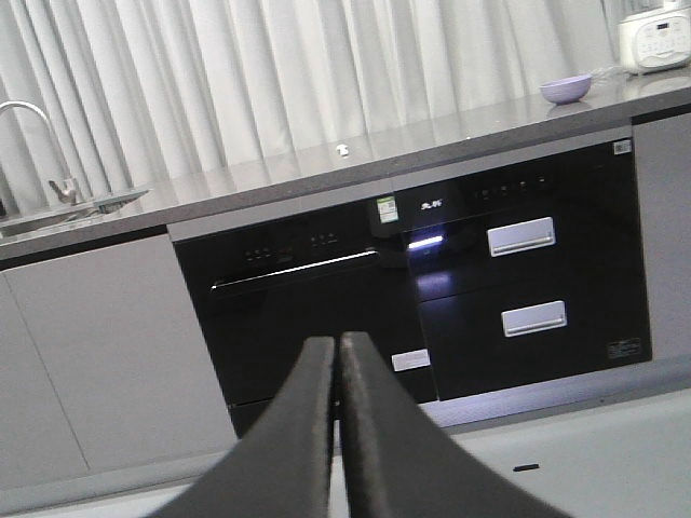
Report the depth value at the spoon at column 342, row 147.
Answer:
about 1.62 m
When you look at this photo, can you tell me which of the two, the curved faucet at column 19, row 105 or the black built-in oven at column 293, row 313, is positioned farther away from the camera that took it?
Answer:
the curved faucet
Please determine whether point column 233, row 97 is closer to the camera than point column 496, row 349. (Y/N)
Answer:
N
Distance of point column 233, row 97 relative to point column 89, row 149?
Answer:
about 0.57 m
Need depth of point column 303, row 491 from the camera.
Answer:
about 0.06 m
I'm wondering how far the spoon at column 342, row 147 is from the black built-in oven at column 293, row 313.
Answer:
about 0.53 m
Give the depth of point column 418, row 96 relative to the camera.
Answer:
about 1.90 m
